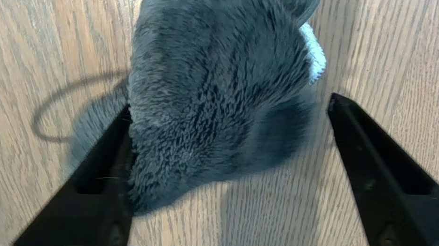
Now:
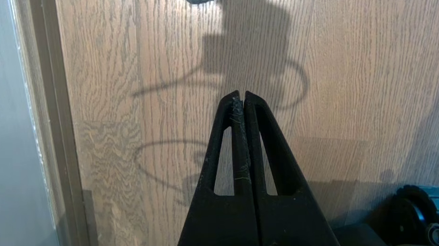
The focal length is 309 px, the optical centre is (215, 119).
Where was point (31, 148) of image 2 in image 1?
out of view
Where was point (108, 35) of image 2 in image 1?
[45, 181]
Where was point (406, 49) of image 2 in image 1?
out of view
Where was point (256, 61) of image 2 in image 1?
[286, 210]
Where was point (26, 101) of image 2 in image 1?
out of view
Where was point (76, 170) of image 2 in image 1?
out of view
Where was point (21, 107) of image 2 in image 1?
out of view
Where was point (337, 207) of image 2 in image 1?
out of view
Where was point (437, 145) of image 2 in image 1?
out of view
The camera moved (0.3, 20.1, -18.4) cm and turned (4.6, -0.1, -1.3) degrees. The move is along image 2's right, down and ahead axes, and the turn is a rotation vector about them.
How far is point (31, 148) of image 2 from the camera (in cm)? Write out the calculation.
Same point in image 1: out of view, so can't triangulate
Estimated depth ≈ 44.1 cm
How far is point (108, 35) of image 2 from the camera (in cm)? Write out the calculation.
Same point in image 1: (45, 181)
Lens distortion: small
Without the rotation = (45, 181) rotated by (-4.6, 0.1, 1.3) degrees = (41, 203)
Shift in y = 203 - 35 = 168 px
Pixels from centre = 203 - 119 = 84 px
Depth = (focal length · move down - pixels from centre · move ahead) / shift = (309 · 20.1 - 84 · (-18.4)) / 168 = (6210.9 - (-1545.6)) / 168 = 7756.5 / 168 = 46.2 cm
